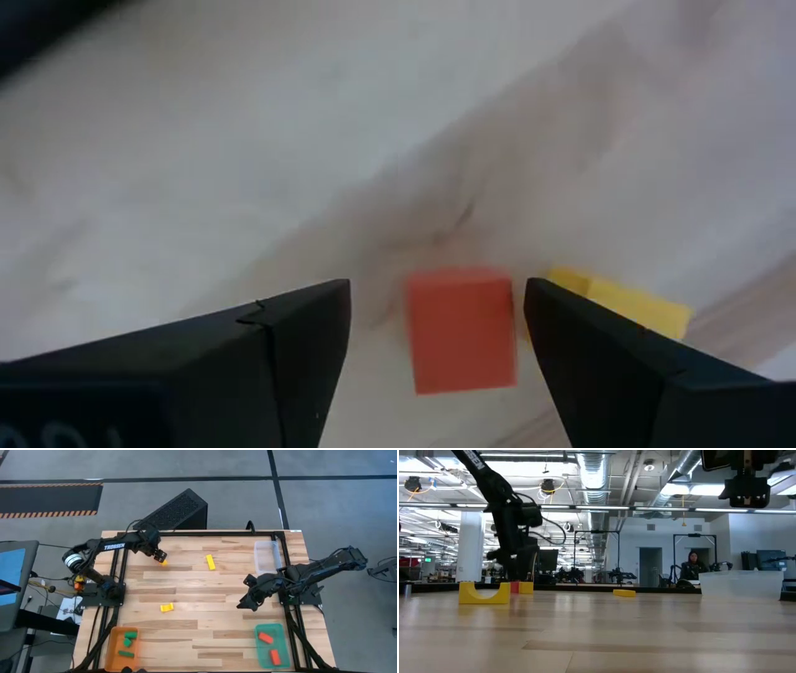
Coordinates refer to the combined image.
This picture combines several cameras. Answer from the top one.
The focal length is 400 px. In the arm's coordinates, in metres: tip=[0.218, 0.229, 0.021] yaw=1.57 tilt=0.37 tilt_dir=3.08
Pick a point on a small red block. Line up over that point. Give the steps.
Small red block: at (461, 330)
Spot straight below the gripper: (438, 297)
Gap right in the picture ~ 0.006 m
Gap up in the picture ~ -0.009 m
Picture right, in the arm's axes = (cos(yaw), sin(yaw)) = (cos(1.57), sin(1.57)) = (0.001, 1.000)
Picture up, in the arm's axes = (-sin(yaw), cos(yaw)) = (-1.000, 0.001)
Move = gap right * picture right + gap up * picture up = 0.006 * (0.001, 1.000) + (-0.009) * (-1.000, 0.001) = (0.009, 0.006) m
Target = tip + move = (0.218, 0.229) + (0.009, 0.006) = (0.227, 0.235) m
Distance to move = sqrt(0.009**2 + 0.006**2) = 0.011 m
Lined up before the move (within 0.02 m)? 0.011 < 0.02, so yes
